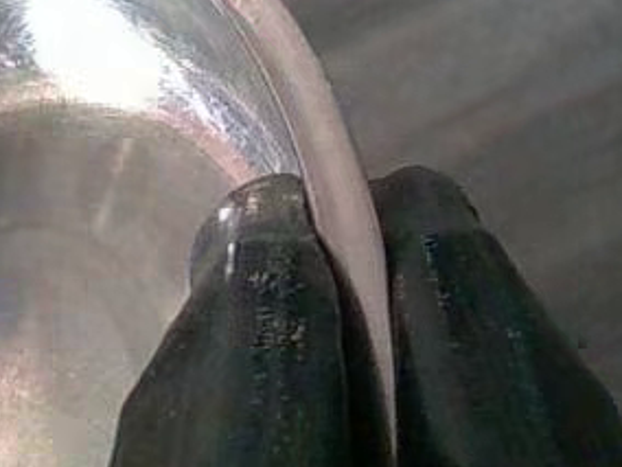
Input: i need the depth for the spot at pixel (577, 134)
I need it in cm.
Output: About 12.5 cm from the camera.
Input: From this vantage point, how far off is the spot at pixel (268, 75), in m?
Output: Roughly 0.089 m from the viewpoint.
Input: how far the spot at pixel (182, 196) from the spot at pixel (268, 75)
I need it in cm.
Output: 4.9 cm
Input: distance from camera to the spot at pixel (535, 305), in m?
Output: Roughly 0.072 m.
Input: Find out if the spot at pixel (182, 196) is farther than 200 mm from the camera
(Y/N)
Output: N.
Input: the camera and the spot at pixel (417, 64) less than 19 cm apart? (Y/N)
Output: Y.
